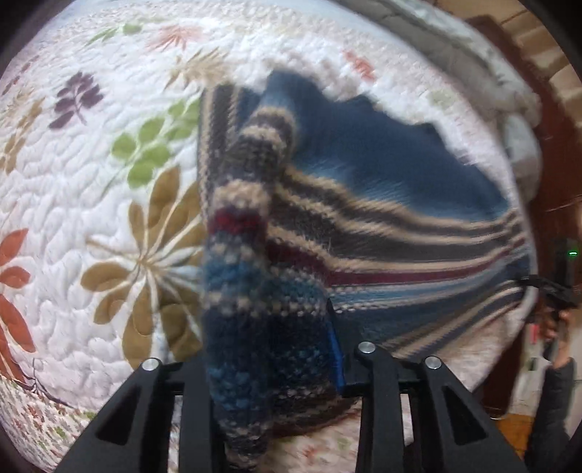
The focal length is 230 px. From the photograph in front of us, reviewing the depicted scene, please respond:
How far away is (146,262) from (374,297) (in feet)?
0.49

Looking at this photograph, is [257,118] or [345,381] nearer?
[345,381]

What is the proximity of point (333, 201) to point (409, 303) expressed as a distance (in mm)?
103

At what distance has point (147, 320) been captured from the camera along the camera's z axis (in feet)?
0.36

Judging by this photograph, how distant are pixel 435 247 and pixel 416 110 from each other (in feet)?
0.90

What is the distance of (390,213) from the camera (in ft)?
0.51

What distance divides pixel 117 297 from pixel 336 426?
0.20 m

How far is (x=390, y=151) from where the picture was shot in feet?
0.57

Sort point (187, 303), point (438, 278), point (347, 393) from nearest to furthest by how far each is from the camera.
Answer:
point (347, 393) → point (187, 303) → point (438, 278)

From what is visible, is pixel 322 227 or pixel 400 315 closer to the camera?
pixel 322 227

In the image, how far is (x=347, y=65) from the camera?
0.26 m

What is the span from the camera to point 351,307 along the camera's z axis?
0.13 meters

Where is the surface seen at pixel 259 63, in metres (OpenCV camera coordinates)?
(-0.035, -0.194, 0.194)

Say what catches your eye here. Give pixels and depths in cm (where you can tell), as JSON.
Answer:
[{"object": "small knitted sweater", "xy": [382, 204], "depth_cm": 15.3}, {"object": "white floral quilt", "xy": [90, 182]}, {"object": "grey blanket", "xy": [455, 54]}]

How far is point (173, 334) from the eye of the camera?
0.11 metres

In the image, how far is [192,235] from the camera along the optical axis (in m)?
0.13

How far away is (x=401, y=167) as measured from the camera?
17.2cm

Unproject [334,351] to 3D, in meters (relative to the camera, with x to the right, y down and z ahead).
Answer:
(0.016, 0.042, 0.074)
